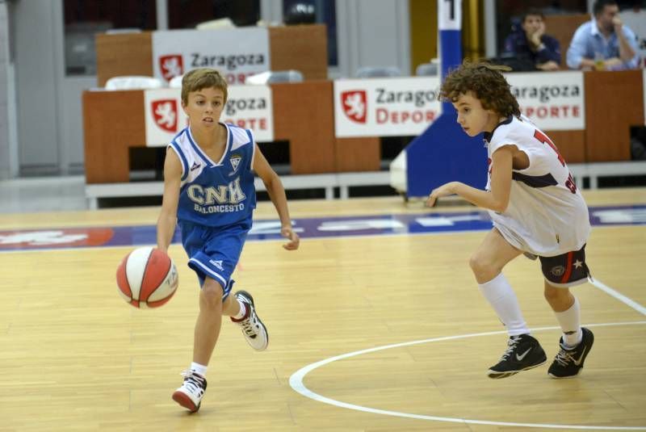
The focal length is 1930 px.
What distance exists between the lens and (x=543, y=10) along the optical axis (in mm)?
35001

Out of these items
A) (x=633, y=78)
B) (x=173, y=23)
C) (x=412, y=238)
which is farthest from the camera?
(x=173, y=23)

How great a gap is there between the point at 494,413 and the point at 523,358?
2.31 ft

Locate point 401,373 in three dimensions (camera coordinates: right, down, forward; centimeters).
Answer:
(36, 72, 886)

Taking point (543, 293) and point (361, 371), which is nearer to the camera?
point (361, 371)

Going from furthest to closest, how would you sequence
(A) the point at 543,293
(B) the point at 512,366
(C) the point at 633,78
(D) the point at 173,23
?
(D) the point at 173,23 → (C) the point at 633,78 → (A) the point at 543,293 → (B) the point at 512,366

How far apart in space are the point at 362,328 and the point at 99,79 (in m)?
16.3

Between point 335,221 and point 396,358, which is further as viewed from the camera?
point 335,221

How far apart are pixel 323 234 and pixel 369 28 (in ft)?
54.2

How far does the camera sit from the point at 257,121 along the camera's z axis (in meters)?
23.1

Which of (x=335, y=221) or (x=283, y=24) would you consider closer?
(x=335, y=221)

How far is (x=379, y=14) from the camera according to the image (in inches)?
1343

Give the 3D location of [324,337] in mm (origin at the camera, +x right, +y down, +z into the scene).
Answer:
(6, 654, 10371)

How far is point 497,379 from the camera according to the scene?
8519 millimetres

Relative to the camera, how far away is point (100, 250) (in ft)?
55.9

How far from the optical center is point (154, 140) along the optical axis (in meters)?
23.1

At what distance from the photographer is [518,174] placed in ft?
27.1

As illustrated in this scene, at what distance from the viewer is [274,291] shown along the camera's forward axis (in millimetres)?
13089

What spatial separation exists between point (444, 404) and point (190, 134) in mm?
1705

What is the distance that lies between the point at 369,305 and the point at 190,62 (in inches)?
587

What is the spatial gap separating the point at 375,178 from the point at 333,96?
114 cm

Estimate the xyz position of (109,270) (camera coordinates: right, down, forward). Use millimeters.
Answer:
(-1669, 429, 15106)

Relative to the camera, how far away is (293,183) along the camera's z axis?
76.9 feet
